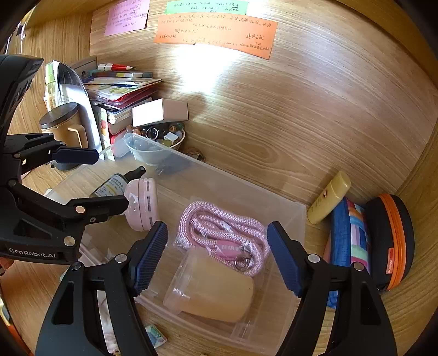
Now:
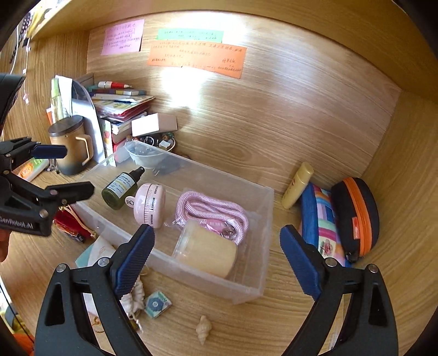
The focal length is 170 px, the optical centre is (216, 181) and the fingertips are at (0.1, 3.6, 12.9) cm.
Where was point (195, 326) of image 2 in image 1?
out of view
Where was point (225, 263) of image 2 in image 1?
[237, 305]
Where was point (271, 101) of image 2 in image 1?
[307, 91]
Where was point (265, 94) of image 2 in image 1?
[300, 82]
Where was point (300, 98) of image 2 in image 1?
[342, 91]
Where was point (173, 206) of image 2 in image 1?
[176, 219]
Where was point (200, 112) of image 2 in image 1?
[217, 99]
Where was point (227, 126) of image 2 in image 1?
[250, 119]
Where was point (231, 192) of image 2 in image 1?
[250, 203]
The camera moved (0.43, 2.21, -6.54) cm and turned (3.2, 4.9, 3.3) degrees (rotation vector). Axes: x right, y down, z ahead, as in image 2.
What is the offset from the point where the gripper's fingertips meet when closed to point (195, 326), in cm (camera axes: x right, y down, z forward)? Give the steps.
Match in image 1: out of view, so can't triangulate
Depth ≈ 14.8 cm
Right of the camera ≈ -2.6 cm
Down from the camera ≈ 17.5 cm
From the fingertips = (right, down, depth) − fingertips = (-2.6, 17.5, 14.8) − (0.1, 3.6, 12.9) = (-2.7, 13.9, 1.9) cm
Between the fingers? no
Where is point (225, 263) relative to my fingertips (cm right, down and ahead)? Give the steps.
Match in image 1: (237, 305)
Lens distortion: too large to triangulate
Depth ≈ 17.0 cm
Right of the camera ≈ 1.0 cm
Down from the camera ≈ 8.9 cm
From the fingertips = (right, down, depth) − fingertips = (1.0, 8.9, 17.0) − (0.1, 3.6, 12.9) = (0.9, 5.3, 4.1) cm
Between the fingers? no
